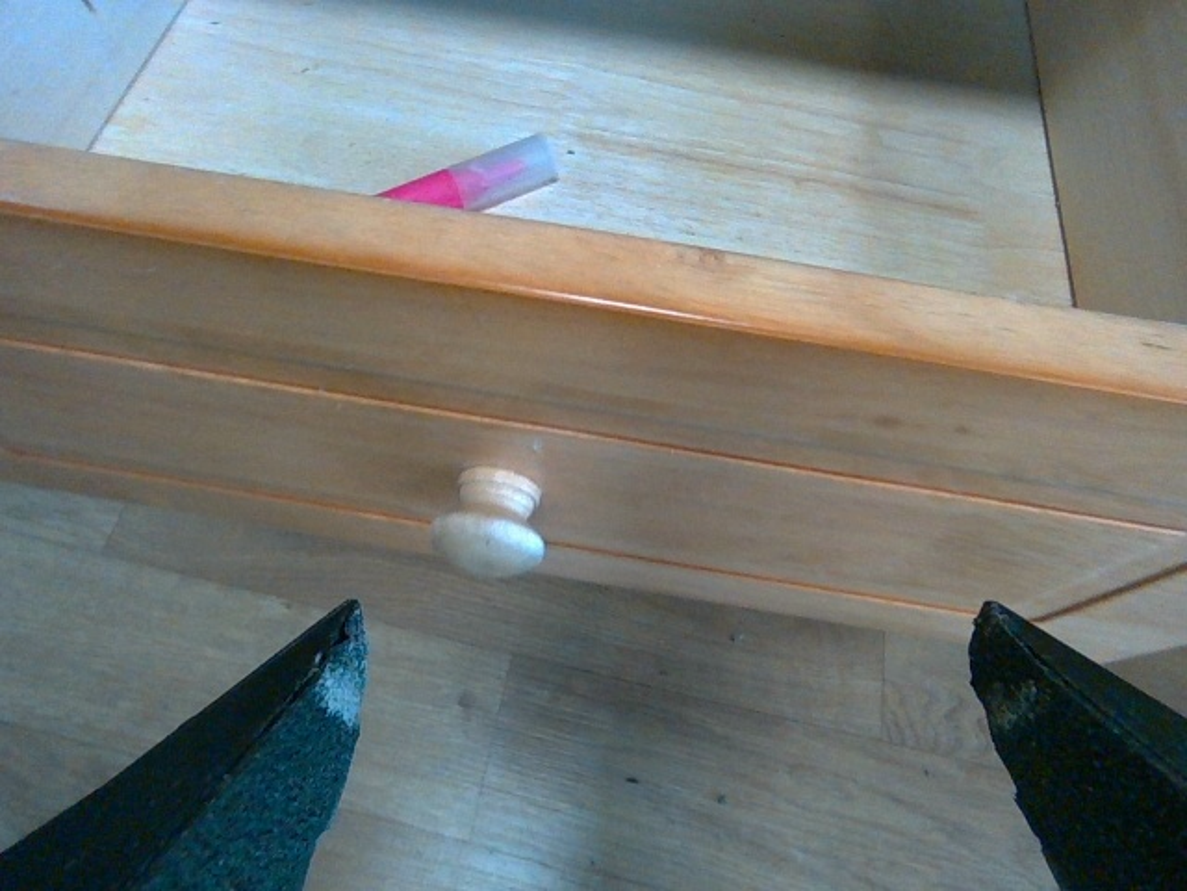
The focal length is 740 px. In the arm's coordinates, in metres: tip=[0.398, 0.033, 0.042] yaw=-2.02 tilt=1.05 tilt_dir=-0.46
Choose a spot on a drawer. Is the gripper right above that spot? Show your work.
Drawer: at (612, 400)
Where the gripper would land: (587, 823)
Error right in the image ≈ -0.005 m (measured in the arm's xy plane; from this camera angle, the point appears right of the landing spot)
Error up in the image ≈ 0.039 m
Image right, in the arm's axes = (cos(yaw), sin(yaw)) = (cos(-2.02), sin(-2.02)) = (-0.434, -0.901)
Image up, in the arm's axes = (-sin(yaw), cos(yaw)) = (0.901, -0.434)
Move = error right · image right + error up · image up = -0.005 · (-0.434, -0.901) + 0.039 · (0.901, -0.434) = (0.037, -0.012) m
Goal = tip + move = (0.398, 0.033) + (0.037, -0.012) = (0.435, 0.021) m
Distance to move = √(0.037² + (-0.012)²) = 0.039 m
Lined up (within 0.02 m)? 0.039 ≥ 0.02, so no
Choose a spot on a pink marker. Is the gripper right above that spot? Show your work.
Pink marker: at (475, 180)
Where the gripper would land: (587, 823)
Error right in the image ≈ -0.047 m
Error up in the image ≈ 0.168 m
Image right, in the arm's axes = (cos(yaw), sin(yaw)) = (cos(-2.02), sin(-2.02)) = (-0.434, -0.901)
Image up, in the arm's axes = (-sin(yaw), cos(yaw)) = (0.901, -0.434)
Move = error right · image right + error up · image up = -0.047 · (-0.434, -0.901) + 0.168 · (0.901, -0.434) = (0.172, -0.031) m
Goal = tip + move = (0.398, 0.033) + (0.172, -0.031) = (0.570, 0.002) m
Distance to move = √(0.172² + (-0.031)²) = 0.175 m
Lined up (within 0.02 m)? 0.175 ≥ 0.02, so no
